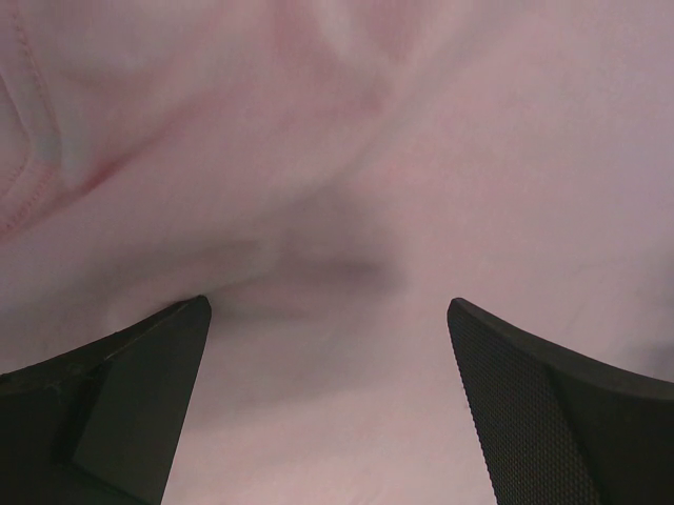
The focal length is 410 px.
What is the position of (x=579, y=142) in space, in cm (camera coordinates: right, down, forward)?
(11.3, -5.1, 18.4)

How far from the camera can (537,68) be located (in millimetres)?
164

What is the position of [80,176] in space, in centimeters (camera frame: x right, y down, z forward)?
(-7.6, -2.4, 12.5)

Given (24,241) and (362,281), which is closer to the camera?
(24,241)

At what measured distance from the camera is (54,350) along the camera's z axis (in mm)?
140

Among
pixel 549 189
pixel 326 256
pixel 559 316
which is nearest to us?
pixel 326 256

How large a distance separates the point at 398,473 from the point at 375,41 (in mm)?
206

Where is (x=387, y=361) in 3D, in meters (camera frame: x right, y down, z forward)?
(0.027, 0.048, 0.190)

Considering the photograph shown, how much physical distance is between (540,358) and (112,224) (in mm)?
128

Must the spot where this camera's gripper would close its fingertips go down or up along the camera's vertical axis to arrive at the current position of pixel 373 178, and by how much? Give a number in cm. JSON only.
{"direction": "up", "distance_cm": 4.8}

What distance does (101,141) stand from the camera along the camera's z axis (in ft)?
0.405

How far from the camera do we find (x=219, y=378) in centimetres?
16.4

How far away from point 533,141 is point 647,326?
158 mm

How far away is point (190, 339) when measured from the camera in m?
0.133

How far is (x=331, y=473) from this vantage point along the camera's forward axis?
0.202 m

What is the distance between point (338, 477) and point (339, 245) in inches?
4.80

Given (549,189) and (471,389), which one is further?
(549,189)

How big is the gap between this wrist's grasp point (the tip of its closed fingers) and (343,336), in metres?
0.033

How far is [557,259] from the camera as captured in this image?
20.4 cm

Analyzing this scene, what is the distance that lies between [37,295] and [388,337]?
0.134 meters

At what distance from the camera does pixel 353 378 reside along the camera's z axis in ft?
0.611

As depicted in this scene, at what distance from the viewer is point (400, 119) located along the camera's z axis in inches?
6.00

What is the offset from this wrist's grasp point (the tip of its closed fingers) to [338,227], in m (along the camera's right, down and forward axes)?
(0.005, -0.029, 0.010)

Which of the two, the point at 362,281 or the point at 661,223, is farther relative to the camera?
the point at 661,223

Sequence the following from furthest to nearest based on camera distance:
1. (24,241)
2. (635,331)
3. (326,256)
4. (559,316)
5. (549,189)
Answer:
(635,331), (559,316), (549,189), (326,256), (24,241)

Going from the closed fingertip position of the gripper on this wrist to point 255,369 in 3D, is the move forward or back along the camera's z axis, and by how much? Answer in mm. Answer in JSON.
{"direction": "forward", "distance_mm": 19}

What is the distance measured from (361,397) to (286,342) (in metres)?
0.050
